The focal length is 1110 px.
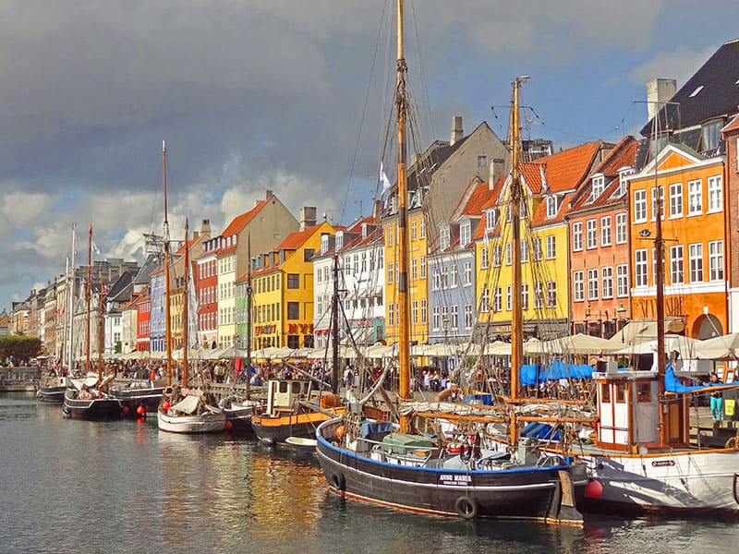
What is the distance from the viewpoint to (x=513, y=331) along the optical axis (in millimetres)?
39594

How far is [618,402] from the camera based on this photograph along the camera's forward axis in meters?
35.4

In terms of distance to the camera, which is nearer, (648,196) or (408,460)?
(408,460)

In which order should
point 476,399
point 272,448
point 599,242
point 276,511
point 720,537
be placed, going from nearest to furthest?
point 720,537
point 276,511
point 476,399
point 272,448
point 599,242

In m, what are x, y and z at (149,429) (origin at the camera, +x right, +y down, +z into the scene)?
(-14.76, 10.24, 74.44)

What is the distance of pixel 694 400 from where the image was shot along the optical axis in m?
40.6

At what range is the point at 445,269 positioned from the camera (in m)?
79.9

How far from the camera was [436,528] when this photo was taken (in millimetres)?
32688

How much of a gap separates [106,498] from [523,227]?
3939 centimetres

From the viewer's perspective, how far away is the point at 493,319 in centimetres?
7662

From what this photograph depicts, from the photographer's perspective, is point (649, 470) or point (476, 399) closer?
point (649, 470)

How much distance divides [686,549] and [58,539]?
17982mm

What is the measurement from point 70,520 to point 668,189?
127 ft

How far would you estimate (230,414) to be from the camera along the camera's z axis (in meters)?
67.2

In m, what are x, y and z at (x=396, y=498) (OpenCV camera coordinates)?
(0.86, 7.01, 35.19)

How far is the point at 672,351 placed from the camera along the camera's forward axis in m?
46.3

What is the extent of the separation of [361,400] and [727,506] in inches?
523

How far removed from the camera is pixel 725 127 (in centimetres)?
5716

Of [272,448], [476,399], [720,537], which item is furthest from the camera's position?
[272,448]

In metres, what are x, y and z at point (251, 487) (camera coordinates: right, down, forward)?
(-4.59, 8.19, 43.31)

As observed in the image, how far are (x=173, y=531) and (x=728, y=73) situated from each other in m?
43.0

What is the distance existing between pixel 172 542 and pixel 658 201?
62.9 feet

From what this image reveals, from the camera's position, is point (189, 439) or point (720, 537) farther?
point (189, 439)
